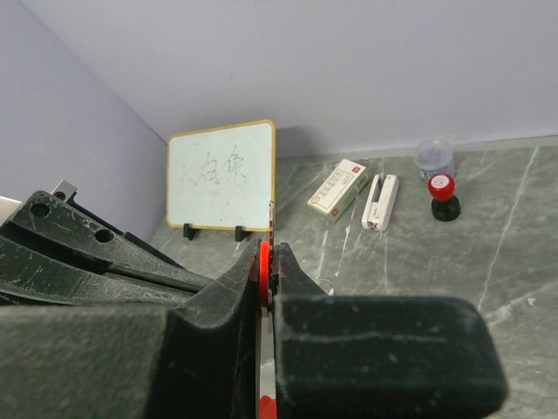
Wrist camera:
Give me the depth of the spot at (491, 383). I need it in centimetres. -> 3.0 centimetres.
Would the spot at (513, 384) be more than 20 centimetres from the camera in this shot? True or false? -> True.
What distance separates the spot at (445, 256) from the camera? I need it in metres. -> 0.493 metres from the camera.
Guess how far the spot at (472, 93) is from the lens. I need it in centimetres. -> That's 52.8 centimetres.
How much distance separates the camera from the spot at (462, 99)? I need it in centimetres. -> About 54.1 centimetres from the camera.
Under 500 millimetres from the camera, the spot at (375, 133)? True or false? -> False.
